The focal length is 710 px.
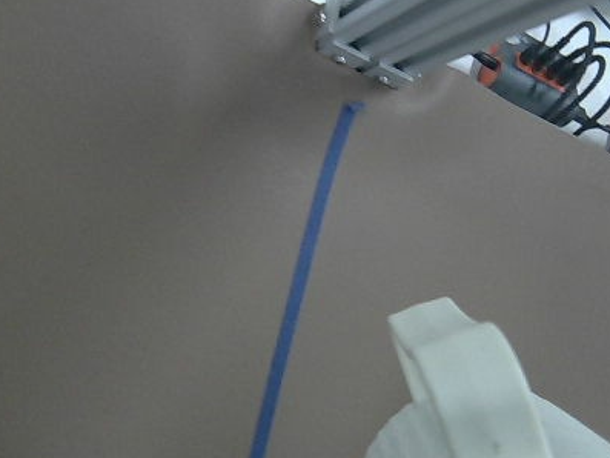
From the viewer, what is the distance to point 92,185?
0.395 metres

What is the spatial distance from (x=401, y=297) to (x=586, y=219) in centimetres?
18.0

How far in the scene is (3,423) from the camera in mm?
371

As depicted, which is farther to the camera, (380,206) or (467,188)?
(467,188)

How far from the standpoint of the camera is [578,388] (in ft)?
1.780

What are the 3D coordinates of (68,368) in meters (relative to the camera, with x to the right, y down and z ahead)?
(-0.127, 0.075, 0.386)

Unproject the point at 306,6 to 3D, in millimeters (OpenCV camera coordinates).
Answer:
(1, -138, 450)

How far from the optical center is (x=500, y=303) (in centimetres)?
51.3

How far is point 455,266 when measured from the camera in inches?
19.57

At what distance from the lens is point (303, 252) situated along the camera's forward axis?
44.7 centimetres

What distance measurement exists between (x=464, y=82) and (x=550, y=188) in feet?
0.355

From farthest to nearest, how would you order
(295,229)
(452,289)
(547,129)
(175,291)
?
(547,129) > (452,289) > (295,229) > (175,291)

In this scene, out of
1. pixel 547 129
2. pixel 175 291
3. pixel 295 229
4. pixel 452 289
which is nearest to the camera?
pixel 175 291

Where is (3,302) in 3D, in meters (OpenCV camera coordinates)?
(-0.156, 0.038, 0.374)

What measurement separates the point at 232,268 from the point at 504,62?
33.1cm

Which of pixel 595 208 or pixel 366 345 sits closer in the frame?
pixel 366 345

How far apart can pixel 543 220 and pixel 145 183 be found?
0.975 ft

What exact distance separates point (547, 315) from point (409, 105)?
0.192 metres

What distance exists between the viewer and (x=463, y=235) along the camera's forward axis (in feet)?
1.642

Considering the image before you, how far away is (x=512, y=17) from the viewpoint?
356mm

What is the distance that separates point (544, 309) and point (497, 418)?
0.410 m

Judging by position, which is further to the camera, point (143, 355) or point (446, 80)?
point (446, 80)

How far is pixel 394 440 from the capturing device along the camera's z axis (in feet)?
0.581
